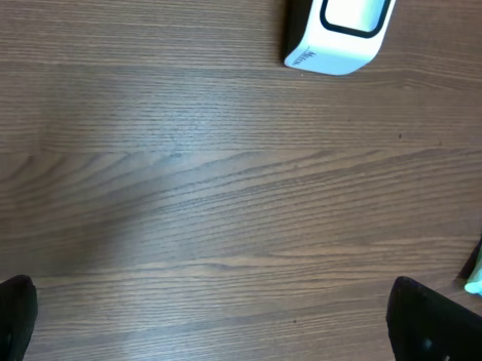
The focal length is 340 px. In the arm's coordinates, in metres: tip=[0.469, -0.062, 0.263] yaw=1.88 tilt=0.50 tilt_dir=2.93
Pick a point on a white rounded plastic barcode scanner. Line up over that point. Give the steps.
White rounded plastic barcode scanner: pixel (339, 18)
Where the gripper would land: (140, 201)
Error right in the image ~ 0.186 m
Error up in the image ~ 0.183 m
Image right, in the arm's axes = (cos(yaw), sin(yaw)) = (cos(1.88), sin(1.88)) = (-0.304, 0.953)
Image up, in the arm's axes = (-sin(yaw), cos(yaw)) = (-0.953, -0.304)
Move = error right * image right + error up * image up = 0.186 * (-0.304, 0.953) + 0.183 * (-0.953, -0.304) = (-0.231, 0.122) m
Target = tip + move = (0.469, -0.062) + (-0.231, 0.122) = (0.238, 0.060) m
Distance to move = sqrt((-0.231)**2 + 0.122**2) = 0.261 m
Lined up to begin with (within 0.02 m)? 0.261 >= 0.02, so no
